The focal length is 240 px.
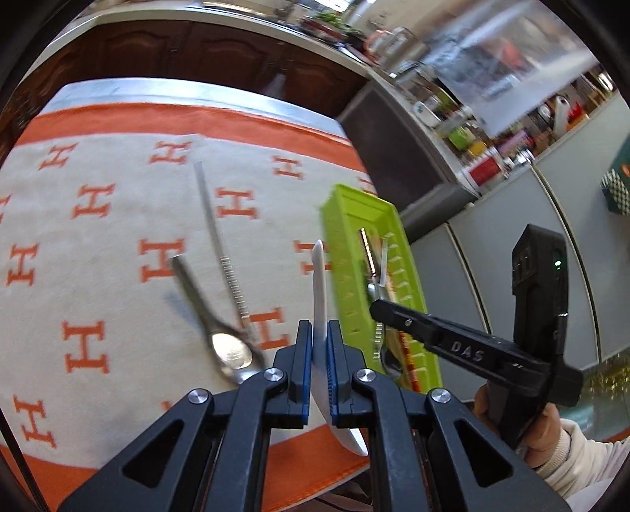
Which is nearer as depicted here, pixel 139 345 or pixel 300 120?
pixel 139 345

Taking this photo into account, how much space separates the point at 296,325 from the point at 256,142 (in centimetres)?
27.2

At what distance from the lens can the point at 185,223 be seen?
0.219 meters

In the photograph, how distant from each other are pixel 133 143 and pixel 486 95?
1181 mm

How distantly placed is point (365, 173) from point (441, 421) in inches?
18.41

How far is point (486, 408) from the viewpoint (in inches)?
4.41

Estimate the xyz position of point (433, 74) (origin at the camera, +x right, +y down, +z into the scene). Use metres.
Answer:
(0.496, -0.799, 0.672)

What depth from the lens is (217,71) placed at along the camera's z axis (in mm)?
585

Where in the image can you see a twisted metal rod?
[221, 252]

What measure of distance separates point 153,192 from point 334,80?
0.918 metres

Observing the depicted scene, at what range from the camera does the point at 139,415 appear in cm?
12.7

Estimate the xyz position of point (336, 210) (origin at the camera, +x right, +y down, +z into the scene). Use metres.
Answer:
(0.028, -0.071, 0.296)

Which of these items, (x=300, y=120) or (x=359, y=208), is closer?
(x=359, y=208)

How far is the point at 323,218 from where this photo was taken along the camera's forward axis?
32.8 cm

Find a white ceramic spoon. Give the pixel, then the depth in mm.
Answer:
[318, 276], 114 mm

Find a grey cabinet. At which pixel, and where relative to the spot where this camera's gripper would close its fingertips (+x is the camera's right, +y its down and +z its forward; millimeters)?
[492, 256], offset (478, -63, 387)

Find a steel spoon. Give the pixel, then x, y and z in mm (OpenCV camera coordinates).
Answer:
(221, 335), at (-78, 58, 189)

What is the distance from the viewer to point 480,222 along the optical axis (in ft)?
1.773

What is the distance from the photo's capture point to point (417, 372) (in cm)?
27.7

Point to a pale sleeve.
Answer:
[582,460]

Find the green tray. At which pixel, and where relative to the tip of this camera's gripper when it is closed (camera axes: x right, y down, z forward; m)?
(343,236), offset (0.035, -0.070, 0.149)

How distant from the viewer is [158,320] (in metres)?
0.171

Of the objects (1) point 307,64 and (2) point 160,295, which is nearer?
(2) point 160,295
